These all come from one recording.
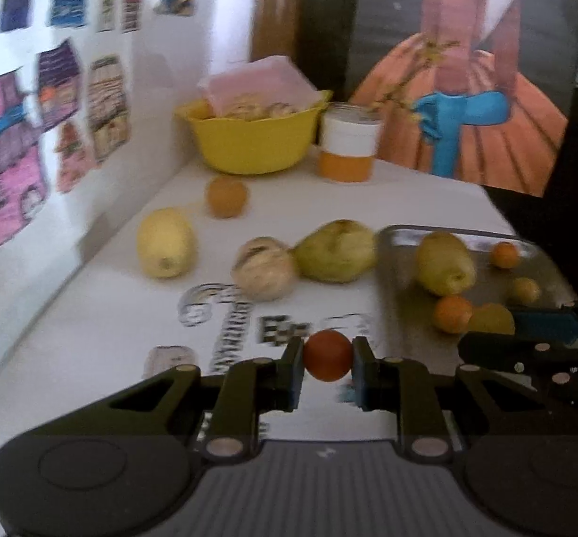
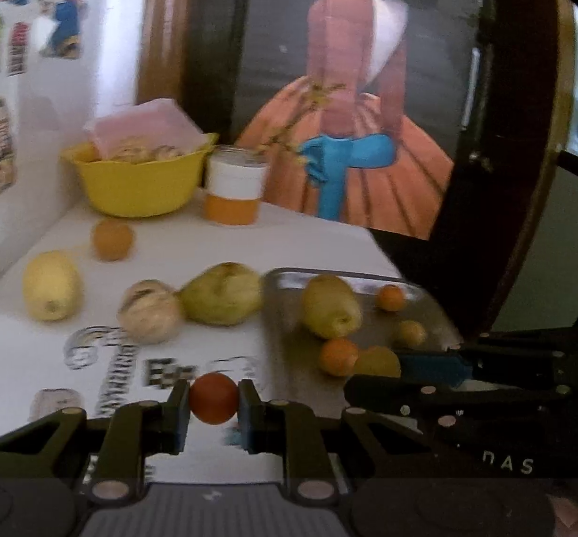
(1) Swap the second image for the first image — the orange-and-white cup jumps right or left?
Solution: Right.
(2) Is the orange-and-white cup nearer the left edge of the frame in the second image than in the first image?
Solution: Yes.
